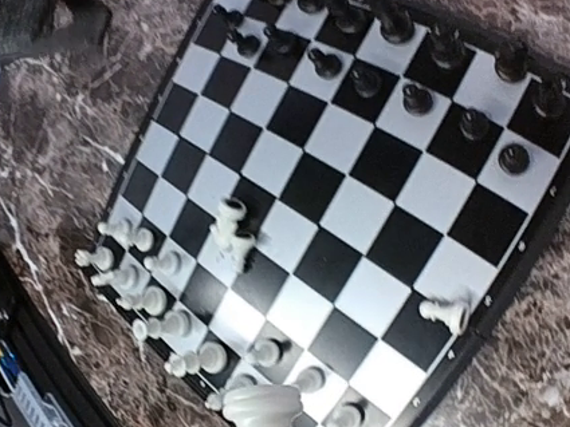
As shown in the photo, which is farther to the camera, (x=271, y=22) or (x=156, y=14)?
(x=156, y=14)

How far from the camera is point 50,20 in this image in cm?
11.4

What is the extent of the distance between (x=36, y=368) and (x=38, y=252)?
124mm

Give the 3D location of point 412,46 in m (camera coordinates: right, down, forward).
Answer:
(0.071, -0.094, 0.239)

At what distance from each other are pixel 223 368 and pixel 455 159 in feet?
0.61

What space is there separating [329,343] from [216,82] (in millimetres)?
186

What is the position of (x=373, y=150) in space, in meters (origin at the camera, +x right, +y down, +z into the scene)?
(0.048, -0.034, 0.245)

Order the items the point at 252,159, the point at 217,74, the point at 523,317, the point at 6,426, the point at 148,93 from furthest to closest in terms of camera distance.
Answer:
1. the point at 6,426
2. the point at 148,93
3. the point at 217,74
4. the point at 252,159
5. the point at 523,317

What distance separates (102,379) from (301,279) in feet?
0.74

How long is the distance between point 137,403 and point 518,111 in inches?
13.40

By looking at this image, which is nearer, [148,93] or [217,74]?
[217,74]

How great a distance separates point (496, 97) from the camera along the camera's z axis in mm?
215

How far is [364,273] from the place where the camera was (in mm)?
241

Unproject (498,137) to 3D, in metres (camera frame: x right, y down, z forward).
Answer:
(0.107, -0.040, 0.213)

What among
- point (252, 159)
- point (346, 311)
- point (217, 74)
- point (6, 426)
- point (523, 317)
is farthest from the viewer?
point (6, 426)

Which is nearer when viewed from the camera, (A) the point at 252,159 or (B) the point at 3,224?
(A) the point at 252,159

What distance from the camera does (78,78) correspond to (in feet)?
1.36

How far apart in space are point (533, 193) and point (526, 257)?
0.103 feet

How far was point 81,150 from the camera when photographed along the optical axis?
1.311 feet

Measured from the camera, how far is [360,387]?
0.23 meters

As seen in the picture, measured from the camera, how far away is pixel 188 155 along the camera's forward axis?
30.9 centimetres

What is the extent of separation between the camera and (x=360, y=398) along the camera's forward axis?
0.770 ft

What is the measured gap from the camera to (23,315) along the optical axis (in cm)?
43.1
